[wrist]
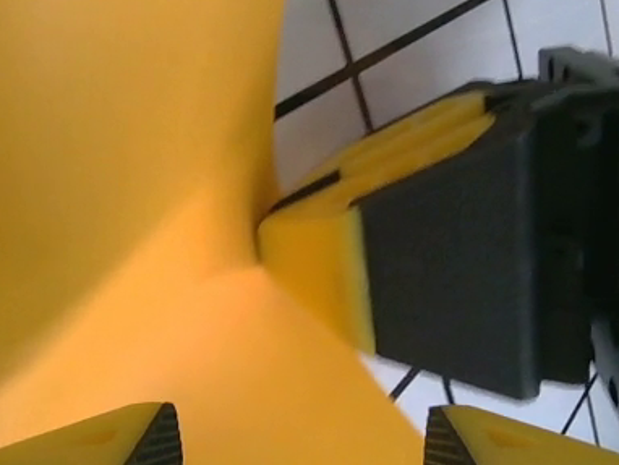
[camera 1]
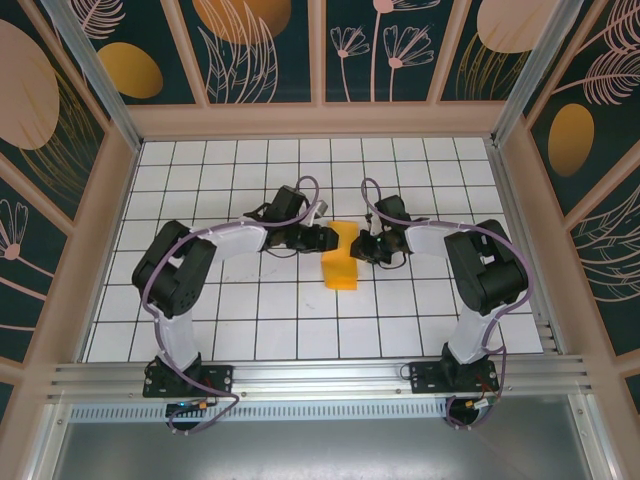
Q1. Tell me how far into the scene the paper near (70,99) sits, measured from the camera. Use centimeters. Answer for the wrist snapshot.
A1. 12.3

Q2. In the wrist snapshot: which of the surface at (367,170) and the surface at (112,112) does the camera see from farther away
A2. surface at (367,170)

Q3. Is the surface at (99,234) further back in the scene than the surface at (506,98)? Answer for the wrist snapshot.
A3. no

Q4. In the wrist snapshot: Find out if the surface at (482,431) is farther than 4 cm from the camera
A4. yes

